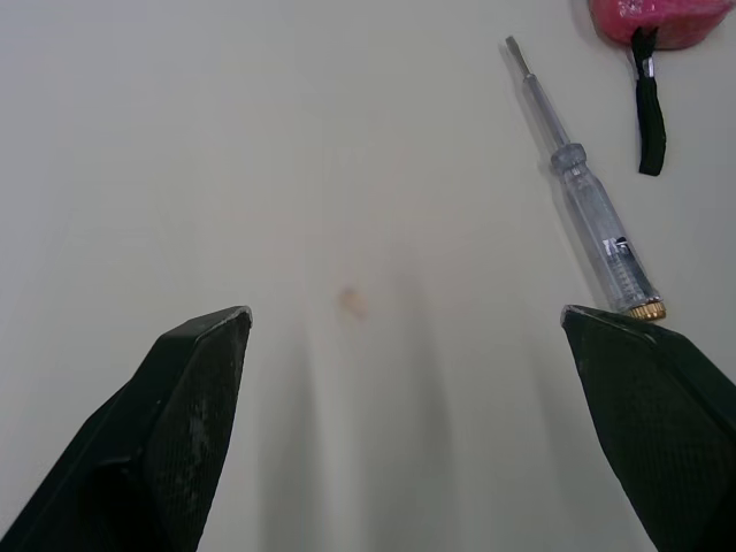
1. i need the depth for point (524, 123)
About 17.2 centimeters.
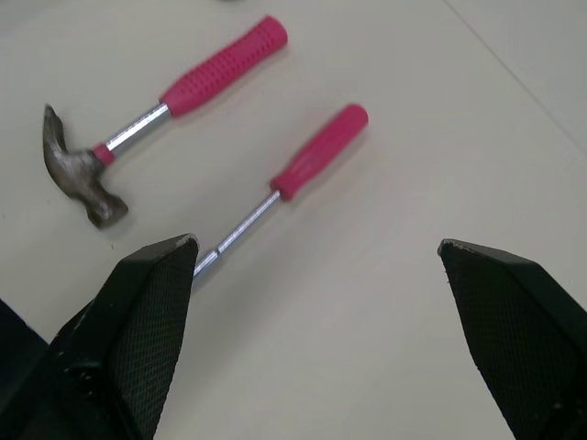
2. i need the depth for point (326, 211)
About 23.7 centimeters.
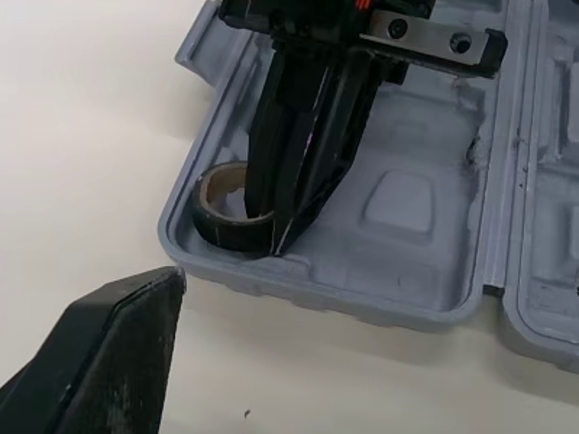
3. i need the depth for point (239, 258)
About 20.5 centimeters.
